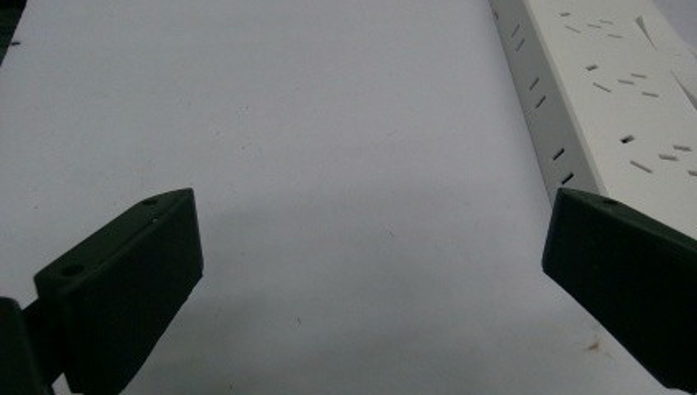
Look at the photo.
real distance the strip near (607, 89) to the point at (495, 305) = 4.4 inches
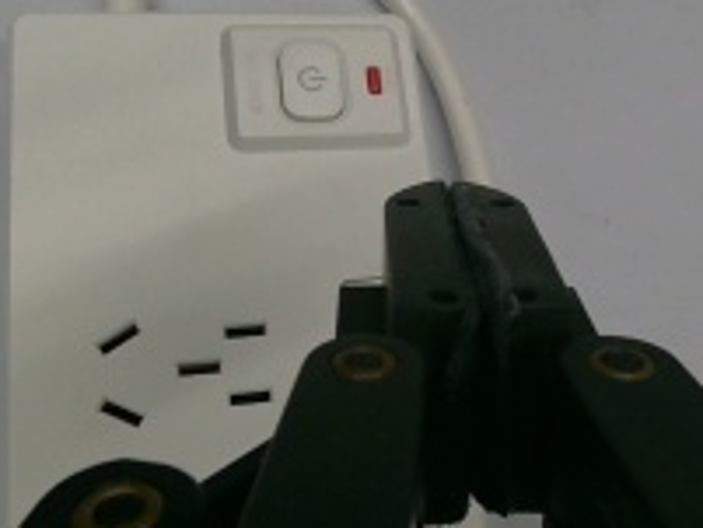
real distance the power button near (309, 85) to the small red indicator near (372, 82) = 0.6 inches
